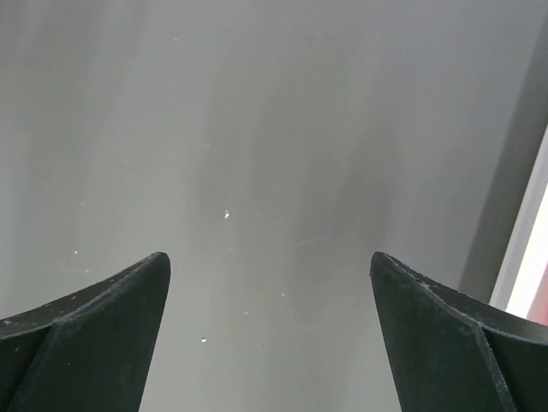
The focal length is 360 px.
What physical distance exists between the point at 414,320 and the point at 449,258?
16.3cm

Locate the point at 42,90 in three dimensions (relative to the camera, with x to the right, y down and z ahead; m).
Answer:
(-0.225, -0.112, 0.346)

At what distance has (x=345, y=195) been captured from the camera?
26.4 cm

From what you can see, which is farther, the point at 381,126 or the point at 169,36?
the point at 169,36

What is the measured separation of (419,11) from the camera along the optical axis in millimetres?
254

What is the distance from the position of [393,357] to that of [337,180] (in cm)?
16.3

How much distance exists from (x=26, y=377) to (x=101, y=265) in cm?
28.2

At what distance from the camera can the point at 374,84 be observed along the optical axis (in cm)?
26.1

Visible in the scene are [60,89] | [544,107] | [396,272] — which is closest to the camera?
[396,272]

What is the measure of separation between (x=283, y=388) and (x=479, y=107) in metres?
0.25

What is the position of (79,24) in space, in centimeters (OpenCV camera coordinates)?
(-18.3, -17.1, 33.6)

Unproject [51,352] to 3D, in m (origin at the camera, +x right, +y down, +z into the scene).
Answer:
(-0.044, 0.029, 0.069)

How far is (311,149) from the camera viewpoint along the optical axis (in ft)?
0.89

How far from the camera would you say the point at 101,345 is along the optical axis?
8.9 centimetres

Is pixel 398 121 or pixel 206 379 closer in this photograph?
pixel 398 121

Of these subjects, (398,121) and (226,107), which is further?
(226,107)

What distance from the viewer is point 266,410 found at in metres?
0.27

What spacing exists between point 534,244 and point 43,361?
242 millimetres

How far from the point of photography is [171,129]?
0.30 meters

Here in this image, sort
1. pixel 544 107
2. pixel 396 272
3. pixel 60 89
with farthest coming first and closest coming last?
pixel 60 89
pixel 544 107
pixel 396 272

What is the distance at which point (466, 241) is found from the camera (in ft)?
0.79

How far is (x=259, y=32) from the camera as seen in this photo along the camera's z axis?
0.940 feet

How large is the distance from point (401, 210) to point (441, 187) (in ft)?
0.10
